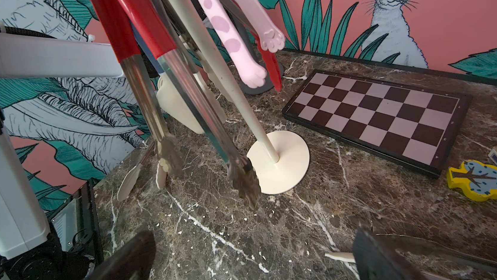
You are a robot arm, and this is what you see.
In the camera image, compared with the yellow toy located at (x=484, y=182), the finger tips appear lower.
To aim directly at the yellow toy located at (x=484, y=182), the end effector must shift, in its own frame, down.
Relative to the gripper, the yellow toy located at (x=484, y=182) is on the right.
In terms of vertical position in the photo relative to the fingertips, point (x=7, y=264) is further down.
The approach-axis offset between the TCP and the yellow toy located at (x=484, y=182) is 0.140 m.
